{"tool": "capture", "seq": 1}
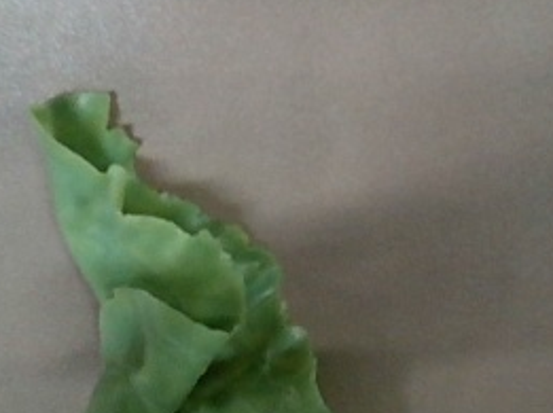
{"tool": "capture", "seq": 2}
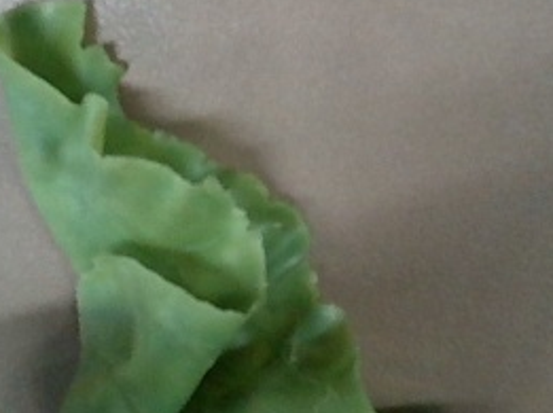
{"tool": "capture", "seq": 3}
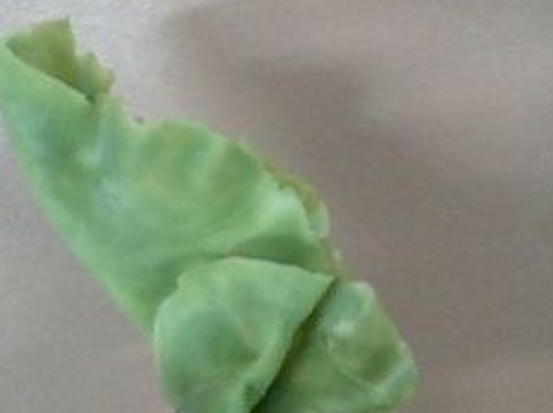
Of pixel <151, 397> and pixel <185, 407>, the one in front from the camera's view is pixel <185, 407>.
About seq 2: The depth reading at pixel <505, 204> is 144 mm.
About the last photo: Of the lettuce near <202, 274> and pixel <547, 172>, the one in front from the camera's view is the lettuce near <202, 274>.
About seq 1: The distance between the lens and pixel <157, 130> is 182 mm.
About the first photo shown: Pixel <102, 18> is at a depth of 174 mm.
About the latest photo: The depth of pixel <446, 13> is 193 mm.
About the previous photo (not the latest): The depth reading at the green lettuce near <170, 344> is 131 mm.
